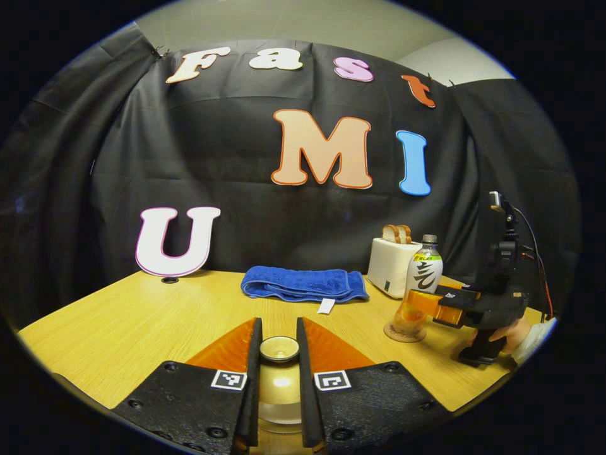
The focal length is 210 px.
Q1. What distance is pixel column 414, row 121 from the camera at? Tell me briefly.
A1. About 28.2 inches.

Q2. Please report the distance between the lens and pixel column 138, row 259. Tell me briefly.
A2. 20.1 inches.

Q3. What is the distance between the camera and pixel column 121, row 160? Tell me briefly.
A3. Around 20.8 inches.

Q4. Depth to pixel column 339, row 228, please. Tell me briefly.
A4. Close to 29.2 inches.

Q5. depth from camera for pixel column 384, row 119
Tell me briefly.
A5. About 27.6 inches.

